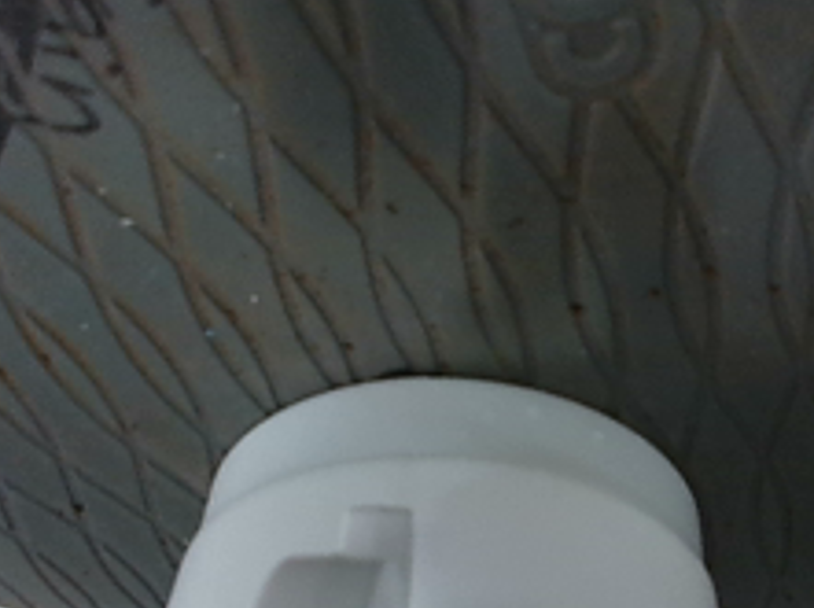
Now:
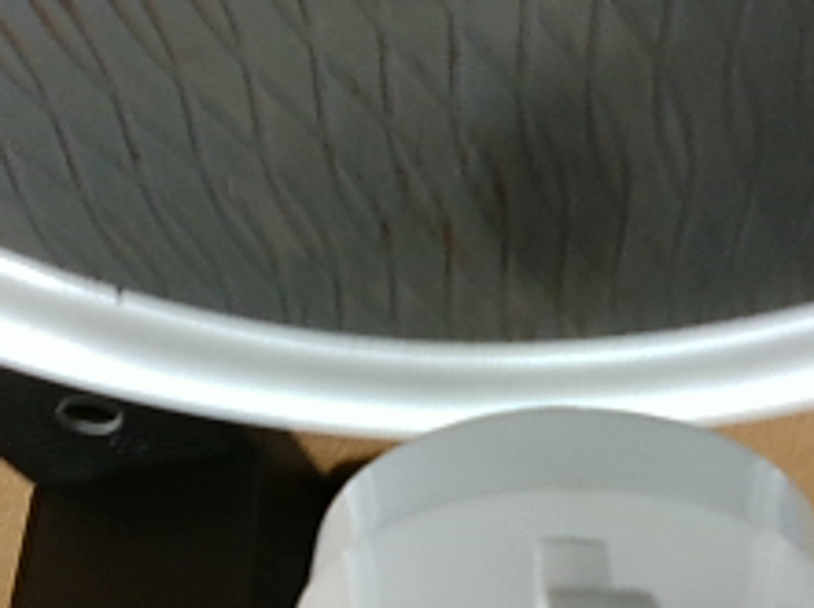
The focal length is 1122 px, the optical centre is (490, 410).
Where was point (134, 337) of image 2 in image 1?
out of view
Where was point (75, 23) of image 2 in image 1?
[13, 391]
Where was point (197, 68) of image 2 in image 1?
[150, 436]
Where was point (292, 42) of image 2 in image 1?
[259, 421]
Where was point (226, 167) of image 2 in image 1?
[180, 522]
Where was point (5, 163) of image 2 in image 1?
out of view
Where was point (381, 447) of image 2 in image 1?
out of view
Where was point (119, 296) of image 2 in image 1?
out of view
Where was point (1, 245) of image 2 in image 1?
out of view
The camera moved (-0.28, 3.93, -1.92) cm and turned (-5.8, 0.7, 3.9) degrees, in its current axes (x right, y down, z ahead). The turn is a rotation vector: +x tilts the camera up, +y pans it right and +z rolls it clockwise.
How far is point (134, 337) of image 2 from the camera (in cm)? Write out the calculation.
Same point in image 1: out of view, so can't triangulate
Depth by eye ≈ 19.5 cm
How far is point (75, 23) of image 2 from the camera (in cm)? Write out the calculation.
Same point in image 1: (13, 391)
Lens distortion: small
With the camera's turn undone = (13, 391) rotated by (5.8, -0.7, -3.9) degrees = (-10, 310)
Disparity in y = 310 − 23 = 287 px
Pixels from centre = 310 − 410 = -100 px
Depth = (focal length × move down − pixels from centre × move ahead) ÷ disparity = (1122 × 3.93 − (-100) × (-1.92)) ÷ 287 = (4409.46 − 192) ÷ 287 = 4217.46 ÷ 287 = 14.7 cm
